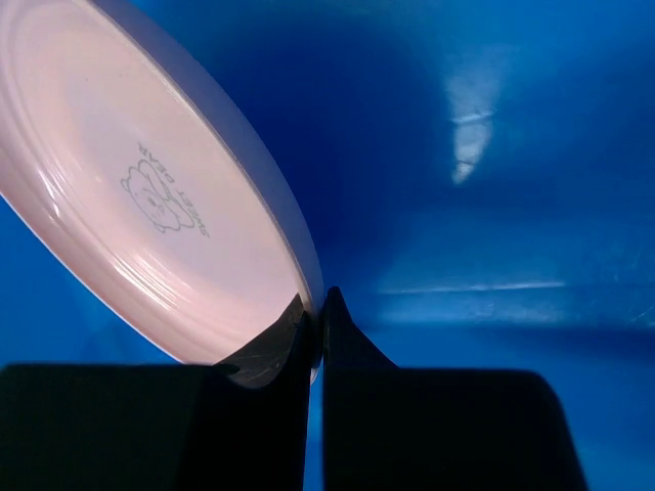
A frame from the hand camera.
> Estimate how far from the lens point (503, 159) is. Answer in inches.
Looks like 5.6 in.
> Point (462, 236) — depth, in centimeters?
That's 16.0 cm.
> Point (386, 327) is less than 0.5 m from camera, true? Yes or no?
yes
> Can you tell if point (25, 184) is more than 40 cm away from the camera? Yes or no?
no
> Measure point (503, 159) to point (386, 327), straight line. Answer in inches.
About 3.7 in.
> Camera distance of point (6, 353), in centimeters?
The depth is 29.6 cm.
